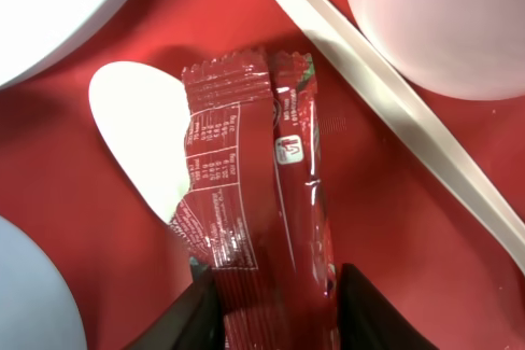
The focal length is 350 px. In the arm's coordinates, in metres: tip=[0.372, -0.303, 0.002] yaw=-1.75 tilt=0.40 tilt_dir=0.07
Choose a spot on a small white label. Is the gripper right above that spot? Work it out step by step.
Small white label: pixel (288, 144)
Where the gripper would land: (282, 281)
Error right in the picture ≈ 0.003 m
Error up in the picture ≈ 0.038 m
Picture right, in the arm's axes = (cos(yaw), sin(yaw)) = (cos(-1.75), sin(-1.75)) = (-0.178, -0.984)
Picture up, in the arm's axes = (-sin(yaw), cos(yaw)) = (0.984, -0.178)
Move = error right × picture right + error up × picture up = 0.003 × (-0.178, -0.984) + 0.038 × (0.984, -0.178) = (0.037, -0.010) m
Target = tip + move = (0.372, -0.303) + (0.037, -0.010) = (0.409, -0.313) m
Length of the move = √(0.037² + (-0.010)²) = 0.038 m
Lined up (within 0.02 m)? 0.038 ≥ 0.02, so no
